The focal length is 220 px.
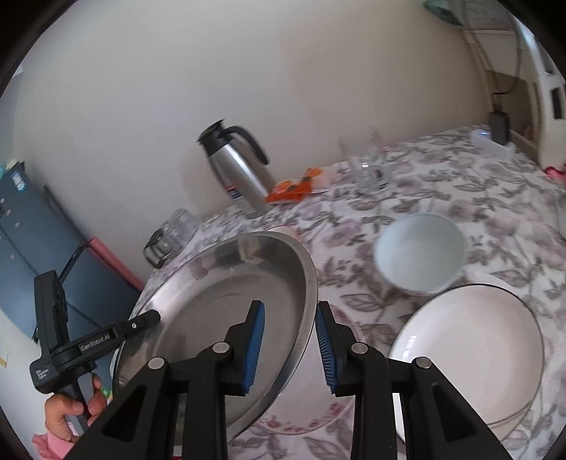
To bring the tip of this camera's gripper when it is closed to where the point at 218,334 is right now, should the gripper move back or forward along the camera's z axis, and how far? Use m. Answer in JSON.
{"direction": "forward", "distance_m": 0.052}

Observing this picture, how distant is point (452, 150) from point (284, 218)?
1.429 ft

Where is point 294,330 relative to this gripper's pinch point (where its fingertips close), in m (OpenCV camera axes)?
(0.005, 0.020, 0.017)

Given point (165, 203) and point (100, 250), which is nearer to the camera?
point (165, 203)

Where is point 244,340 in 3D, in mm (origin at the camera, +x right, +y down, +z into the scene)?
(-17, 37, 83)

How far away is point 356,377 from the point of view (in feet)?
0.214

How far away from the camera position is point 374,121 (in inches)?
18.72

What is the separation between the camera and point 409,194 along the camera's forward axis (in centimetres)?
34.0

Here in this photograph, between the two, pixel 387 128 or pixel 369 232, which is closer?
pixel 369 232

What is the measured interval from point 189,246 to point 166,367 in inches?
29.09

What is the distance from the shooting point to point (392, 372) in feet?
0.217

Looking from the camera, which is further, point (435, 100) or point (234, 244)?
point (435, 100)

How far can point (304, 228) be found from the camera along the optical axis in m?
0.439

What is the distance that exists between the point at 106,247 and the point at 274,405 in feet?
5.698

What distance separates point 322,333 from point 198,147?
725mm

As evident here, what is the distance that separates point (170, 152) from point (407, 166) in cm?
75.3

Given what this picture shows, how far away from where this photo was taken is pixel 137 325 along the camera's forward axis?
185 millimetres

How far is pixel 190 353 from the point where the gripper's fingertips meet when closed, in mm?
129

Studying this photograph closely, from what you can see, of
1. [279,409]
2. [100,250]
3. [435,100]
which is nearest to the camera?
[279,409]

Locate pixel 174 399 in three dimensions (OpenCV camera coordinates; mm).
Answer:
(-42, 56, 59)

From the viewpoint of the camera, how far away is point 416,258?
241mm

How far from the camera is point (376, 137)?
0.329 m

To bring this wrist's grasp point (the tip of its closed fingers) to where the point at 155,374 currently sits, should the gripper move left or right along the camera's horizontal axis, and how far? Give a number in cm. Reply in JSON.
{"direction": "left", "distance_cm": 4.7}

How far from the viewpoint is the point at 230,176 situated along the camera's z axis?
51.7 centimetres

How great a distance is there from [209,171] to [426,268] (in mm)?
704

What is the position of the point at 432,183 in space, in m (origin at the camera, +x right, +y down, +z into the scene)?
(0.270, -0.122, 0.325)

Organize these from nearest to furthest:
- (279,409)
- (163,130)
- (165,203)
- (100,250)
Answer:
(279,409), (163,130), (165,203), (100,250)
